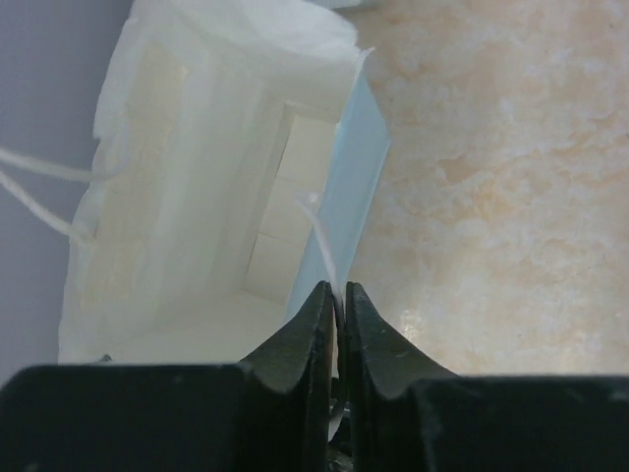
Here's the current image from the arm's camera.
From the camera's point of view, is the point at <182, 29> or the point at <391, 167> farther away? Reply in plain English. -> I think the point at <391, 167>.
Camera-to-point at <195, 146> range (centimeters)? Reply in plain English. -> Its depth is about 30.5 cm.
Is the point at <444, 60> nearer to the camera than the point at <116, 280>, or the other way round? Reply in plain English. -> The nearer one is the point at <116, 280>.
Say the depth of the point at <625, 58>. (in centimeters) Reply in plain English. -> Roughly 39.7 cm.
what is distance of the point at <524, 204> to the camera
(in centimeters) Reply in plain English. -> That's 42.3 cm.
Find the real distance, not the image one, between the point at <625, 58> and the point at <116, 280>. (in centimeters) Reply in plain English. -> About 49.1 cm, straight-line.
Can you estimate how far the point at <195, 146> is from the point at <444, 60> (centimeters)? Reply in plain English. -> Best guess: 28.2 cm.
